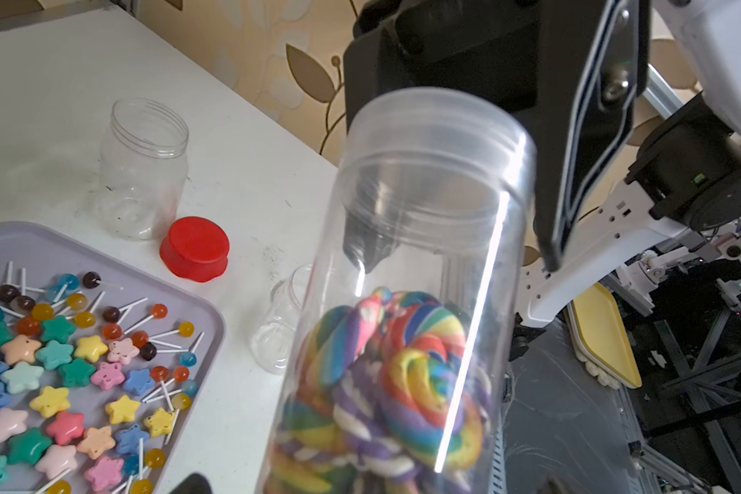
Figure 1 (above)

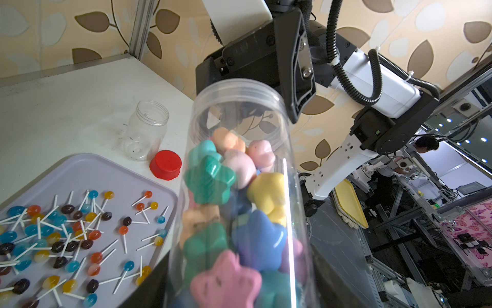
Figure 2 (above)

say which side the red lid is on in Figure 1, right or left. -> left
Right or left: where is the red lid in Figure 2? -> left
